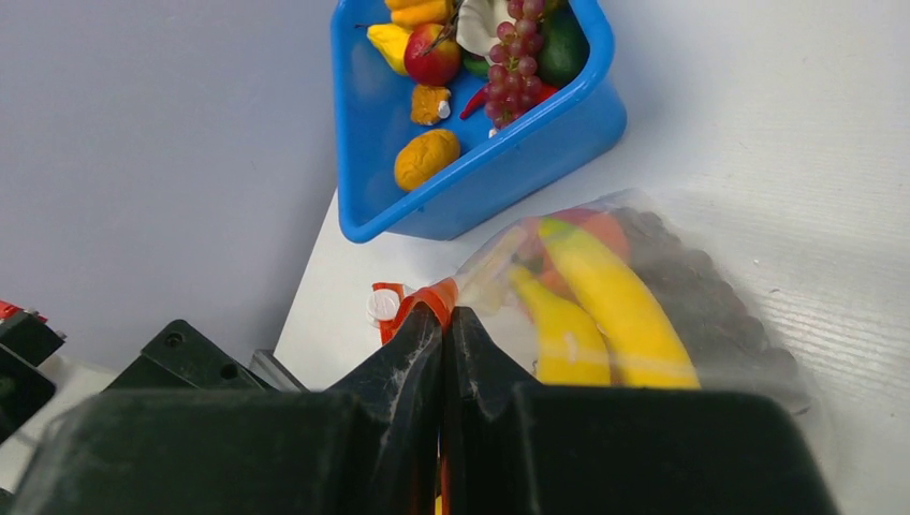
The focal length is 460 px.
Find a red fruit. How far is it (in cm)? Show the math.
Pixel: (430, 67)
Opposite edges: (405, 55), (459, 55)
Span in the image = 459 - 405 = 54 px
Physical span ≈ 7.0 cm
Distance from the camera = focal length * physical span / span in the image = 460 * 7.0 / 54 = 59.6 cm
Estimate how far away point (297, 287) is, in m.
0.803
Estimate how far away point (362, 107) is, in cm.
58.4
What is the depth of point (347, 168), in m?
0.515
